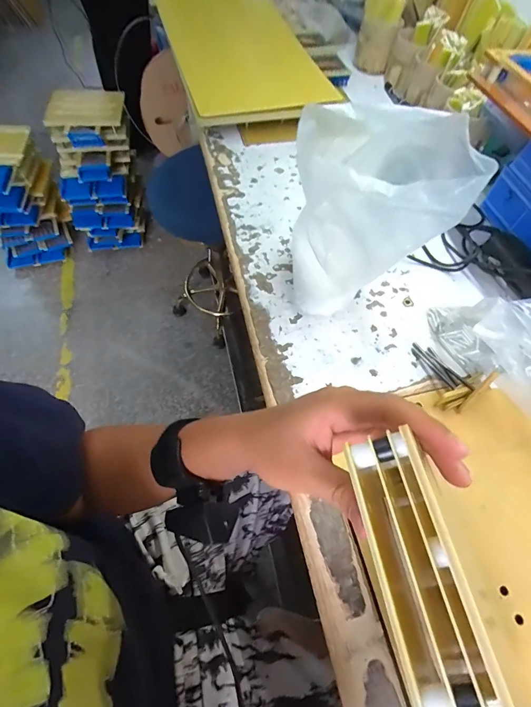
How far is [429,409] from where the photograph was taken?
18.34 inches

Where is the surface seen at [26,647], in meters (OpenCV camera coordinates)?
(-0.150, 0.184, 0.222)

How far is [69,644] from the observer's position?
259 mm

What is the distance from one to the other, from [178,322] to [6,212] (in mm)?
727

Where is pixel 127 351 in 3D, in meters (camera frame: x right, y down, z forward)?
(-0.523, -0.007, 1.344)

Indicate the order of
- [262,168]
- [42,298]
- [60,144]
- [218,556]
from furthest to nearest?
1. [42,298]
2. [60,144]
3. [262,168]
4. [218,556]

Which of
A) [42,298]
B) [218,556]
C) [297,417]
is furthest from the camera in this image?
[42,298]

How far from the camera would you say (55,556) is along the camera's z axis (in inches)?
9.95

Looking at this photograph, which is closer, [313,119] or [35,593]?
[35,593]

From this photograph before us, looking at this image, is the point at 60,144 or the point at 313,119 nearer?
the point at 313,119

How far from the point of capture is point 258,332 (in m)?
0.504

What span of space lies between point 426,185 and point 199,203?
656 millimetres

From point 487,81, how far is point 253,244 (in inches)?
16.06

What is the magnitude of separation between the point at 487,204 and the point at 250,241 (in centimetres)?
43.6

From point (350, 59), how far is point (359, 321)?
81.1 centimetres

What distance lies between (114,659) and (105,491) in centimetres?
13.0

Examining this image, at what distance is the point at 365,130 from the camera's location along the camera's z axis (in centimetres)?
41.0

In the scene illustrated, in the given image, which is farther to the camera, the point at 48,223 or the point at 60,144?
the point at 48,223

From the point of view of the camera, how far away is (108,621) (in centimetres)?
28.6

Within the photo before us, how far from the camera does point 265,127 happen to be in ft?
2.480

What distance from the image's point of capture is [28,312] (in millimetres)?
1406

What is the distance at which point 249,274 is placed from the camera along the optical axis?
1.811 feet

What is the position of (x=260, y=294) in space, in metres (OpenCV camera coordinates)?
(-0.008, -0.089, 0.535)
